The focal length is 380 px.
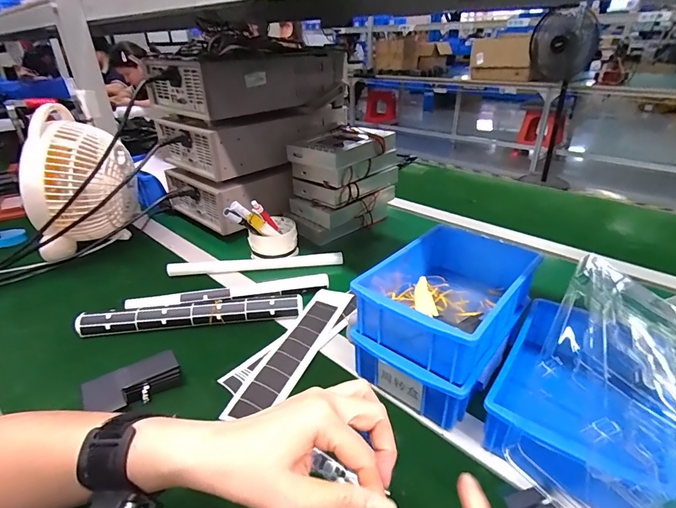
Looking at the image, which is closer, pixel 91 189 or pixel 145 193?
pixel 91 189

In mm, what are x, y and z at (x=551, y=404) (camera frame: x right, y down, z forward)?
(181, 127, 329)

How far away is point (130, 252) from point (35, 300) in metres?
0.18

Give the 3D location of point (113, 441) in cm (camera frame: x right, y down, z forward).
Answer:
(-14.8, 12.3, 25.2)

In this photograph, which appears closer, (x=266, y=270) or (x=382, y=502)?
(x=382, y=502)

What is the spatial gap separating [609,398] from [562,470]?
7.3 cm

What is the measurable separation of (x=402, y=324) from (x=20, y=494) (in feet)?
1.04

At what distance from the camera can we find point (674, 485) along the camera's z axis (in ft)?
0.90

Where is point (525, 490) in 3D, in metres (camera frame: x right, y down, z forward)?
(0.163, 0.205, 0.337)

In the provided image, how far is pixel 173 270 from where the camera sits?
2.090ft

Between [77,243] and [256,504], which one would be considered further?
[77,243]

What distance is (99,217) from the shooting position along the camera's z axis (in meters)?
0.66

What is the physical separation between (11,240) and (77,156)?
26.2 centimetres

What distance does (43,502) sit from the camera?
268mm

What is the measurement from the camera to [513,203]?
880mm

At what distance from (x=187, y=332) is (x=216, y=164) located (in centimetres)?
31.9

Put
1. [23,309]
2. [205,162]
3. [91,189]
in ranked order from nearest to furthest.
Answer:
[23,309]
[91,189]
[205,162]

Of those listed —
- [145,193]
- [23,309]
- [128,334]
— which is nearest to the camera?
[128,334]

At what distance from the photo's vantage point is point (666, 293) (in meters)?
0.46

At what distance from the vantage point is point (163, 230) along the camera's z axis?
0.82m

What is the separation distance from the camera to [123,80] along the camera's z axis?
7.516ft

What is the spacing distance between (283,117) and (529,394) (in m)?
0.62

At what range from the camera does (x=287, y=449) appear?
0.763 ft
